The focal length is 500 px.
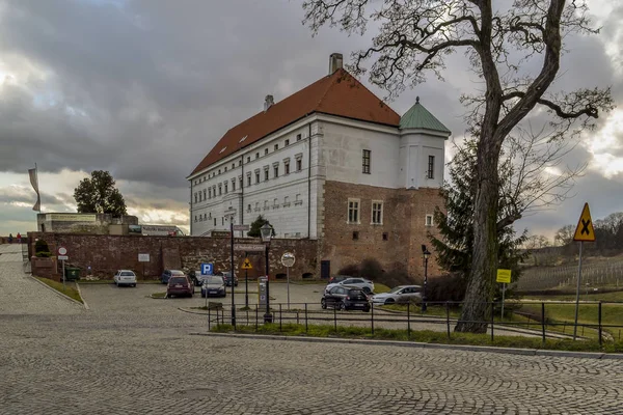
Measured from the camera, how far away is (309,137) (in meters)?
51.5

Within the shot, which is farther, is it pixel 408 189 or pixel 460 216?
pixel 408 189

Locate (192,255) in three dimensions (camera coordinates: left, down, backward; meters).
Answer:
(11.24, 4.57, -47.31)

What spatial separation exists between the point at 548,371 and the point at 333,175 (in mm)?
42417

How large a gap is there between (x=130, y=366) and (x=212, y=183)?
70399 mm

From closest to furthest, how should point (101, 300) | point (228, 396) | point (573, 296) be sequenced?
point (228, 396), point (101, 300), point (573, 296)

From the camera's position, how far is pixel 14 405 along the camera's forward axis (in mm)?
7469

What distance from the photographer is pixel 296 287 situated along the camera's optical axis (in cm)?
4241

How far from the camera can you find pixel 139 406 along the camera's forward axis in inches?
287

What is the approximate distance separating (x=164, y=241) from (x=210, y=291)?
48.3 ft

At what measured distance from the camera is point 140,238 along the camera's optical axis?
1795 inches

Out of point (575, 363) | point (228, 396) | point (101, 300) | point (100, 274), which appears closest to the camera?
point (228, 396)

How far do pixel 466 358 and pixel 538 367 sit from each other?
63.6 inches

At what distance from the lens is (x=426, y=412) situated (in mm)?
6598

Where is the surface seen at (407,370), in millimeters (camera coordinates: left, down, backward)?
(-1815, 3090, -9453)

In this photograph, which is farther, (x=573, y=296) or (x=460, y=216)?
(x=573, y=296)

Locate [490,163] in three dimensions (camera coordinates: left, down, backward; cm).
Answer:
(-590, -145, -1648)

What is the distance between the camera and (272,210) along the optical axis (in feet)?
190

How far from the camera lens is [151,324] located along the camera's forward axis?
20391 mm

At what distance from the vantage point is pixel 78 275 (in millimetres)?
41844

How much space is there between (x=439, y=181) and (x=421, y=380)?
157 feet

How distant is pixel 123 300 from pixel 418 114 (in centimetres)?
3753

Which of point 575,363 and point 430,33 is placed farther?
point 430,33
